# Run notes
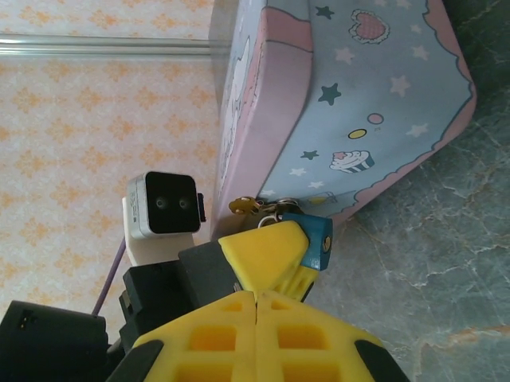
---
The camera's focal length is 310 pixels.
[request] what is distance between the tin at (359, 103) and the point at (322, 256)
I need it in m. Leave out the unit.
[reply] 0.08
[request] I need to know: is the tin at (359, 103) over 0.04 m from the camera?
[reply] Yes.
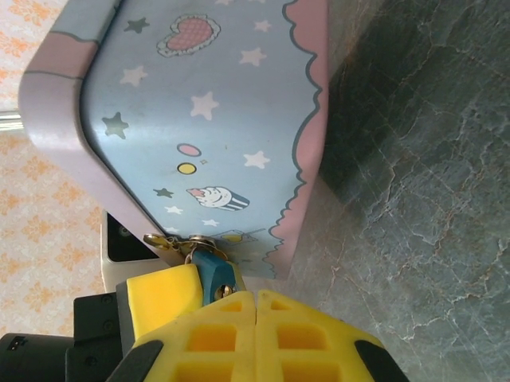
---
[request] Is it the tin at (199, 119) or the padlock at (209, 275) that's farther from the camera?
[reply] padlock
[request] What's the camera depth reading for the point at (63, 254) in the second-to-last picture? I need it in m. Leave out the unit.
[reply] 0.64
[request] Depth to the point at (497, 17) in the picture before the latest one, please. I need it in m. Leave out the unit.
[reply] 0.12
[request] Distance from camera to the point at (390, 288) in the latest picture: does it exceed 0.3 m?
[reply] No.
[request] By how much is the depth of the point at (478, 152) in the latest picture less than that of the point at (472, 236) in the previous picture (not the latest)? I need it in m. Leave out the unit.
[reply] 0.03
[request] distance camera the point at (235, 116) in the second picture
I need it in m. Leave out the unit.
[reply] 0.07
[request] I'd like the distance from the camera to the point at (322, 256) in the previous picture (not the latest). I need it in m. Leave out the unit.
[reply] 0.15
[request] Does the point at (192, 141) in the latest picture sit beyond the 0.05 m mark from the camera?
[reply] Yes.
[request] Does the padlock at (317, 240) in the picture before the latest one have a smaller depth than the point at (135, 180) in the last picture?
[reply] No.
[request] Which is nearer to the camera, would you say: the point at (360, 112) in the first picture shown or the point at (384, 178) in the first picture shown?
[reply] point at (360, 112) in the first picture shown
